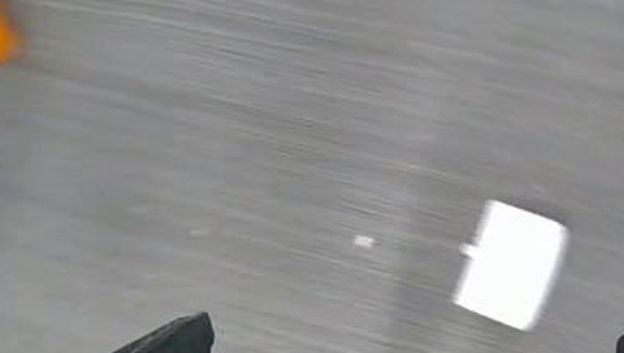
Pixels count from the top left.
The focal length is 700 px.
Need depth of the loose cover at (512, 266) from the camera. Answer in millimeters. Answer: 295 mm
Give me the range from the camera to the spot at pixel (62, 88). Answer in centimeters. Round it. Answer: 38 cm
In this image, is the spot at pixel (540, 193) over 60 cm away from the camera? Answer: No
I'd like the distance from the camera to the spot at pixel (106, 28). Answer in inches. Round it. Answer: 15 in
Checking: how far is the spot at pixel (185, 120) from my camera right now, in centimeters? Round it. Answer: 36 cm
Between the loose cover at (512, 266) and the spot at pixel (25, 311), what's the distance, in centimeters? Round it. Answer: 25 cm
